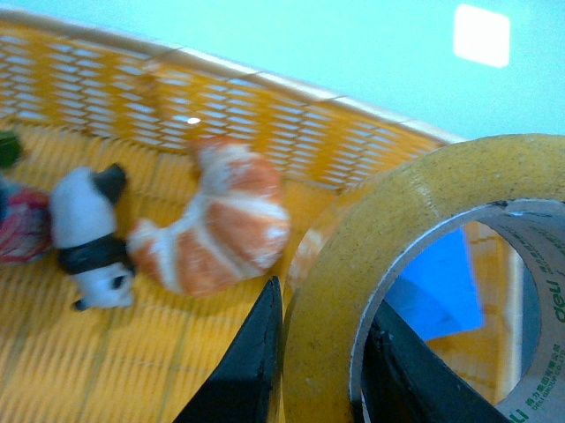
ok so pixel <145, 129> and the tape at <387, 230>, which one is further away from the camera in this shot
pixel <145, 129>

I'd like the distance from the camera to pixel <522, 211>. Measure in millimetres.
79 millimetres

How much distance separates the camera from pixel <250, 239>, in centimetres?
19.1 centimetres

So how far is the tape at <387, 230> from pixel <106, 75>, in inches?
7.4 inches

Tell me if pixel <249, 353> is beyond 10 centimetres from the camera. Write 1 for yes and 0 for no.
0

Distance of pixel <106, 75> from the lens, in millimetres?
195 millimetres

